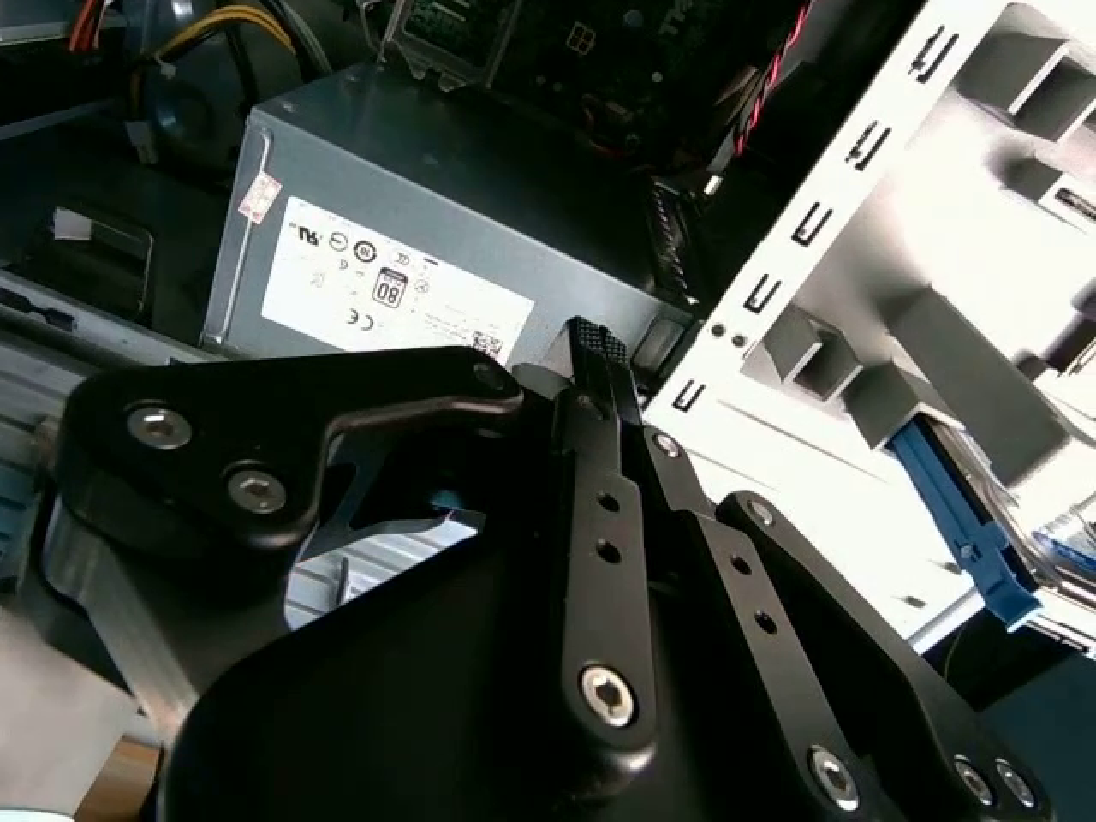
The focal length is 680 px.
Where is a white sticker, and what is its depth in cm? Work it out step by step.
Location: (348, 286)
Endpoints: (276, 255), (507, 355)
Apparent span = √((507 − 276)² + (355 − 255)²) = 252 px
Actual span ≈ 7.6 cm
Distance from the camera = focal length × actual span ÷ apparent span = 680 × 7.6 ÷ 252 = 20.5 cm
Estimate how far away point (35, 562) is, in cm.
7.8
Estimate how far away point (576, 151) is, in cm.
30.0
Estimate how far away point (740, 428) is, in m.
0.42
